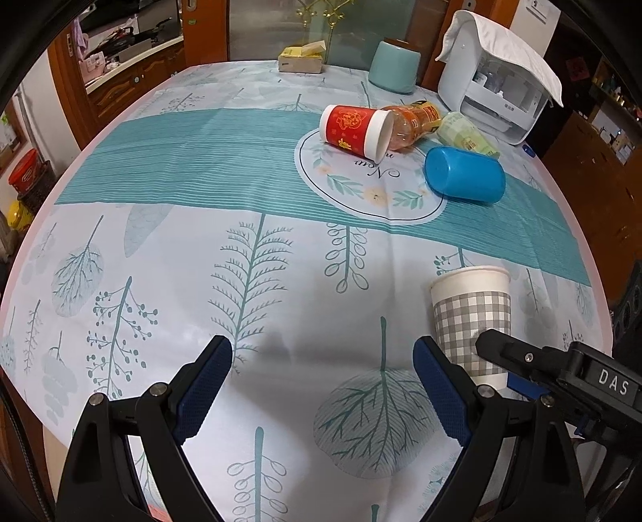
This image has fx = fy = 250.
**Question:** Is the tissue box at column 301, row 60 nearer to the camera than the pale green bottle at column 465, row 134, or the other way round?
a. the pale green bottle b. the tissue box
**Answer:** a

**Question:** Is pixel column 193, row 211 nearer to the camera than the teal canister at column 393, row 66, or the other way round?
a. the teal canister at column 393, row 66 b. pixel column 193, row 211
**Answer:** b

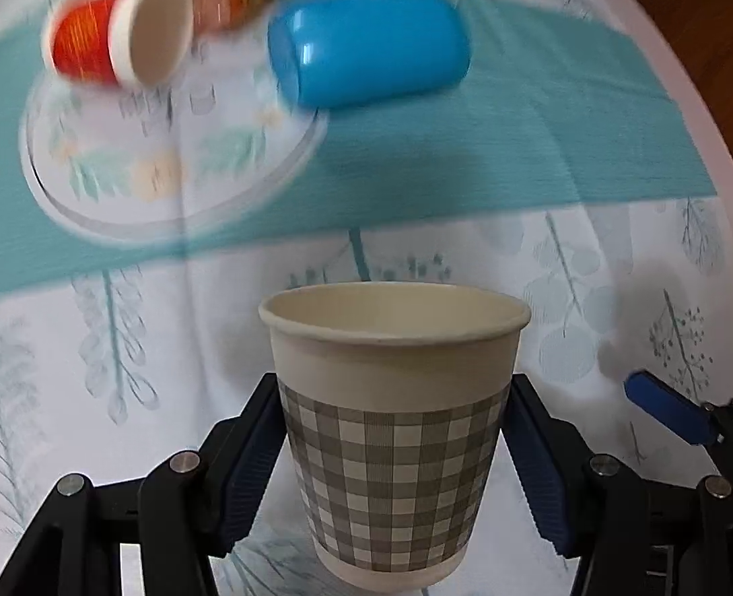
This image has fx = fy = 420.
**Question:** Is pixel column 697, row 42 nearer to the camera than the grey checked paper cup at column 392, row 448, or the other way round?
a. pixel column 697, row 42 b. the grey checked paper cup at column 392, row 448
**Answer:** b

**Question:** Is pixel column 173, row 125 nearer to the camera than pixel column 486, row 60, or the other way round?
a. pixel column 486, row 60 b. pixel column 173, row 125
**Answer:** b

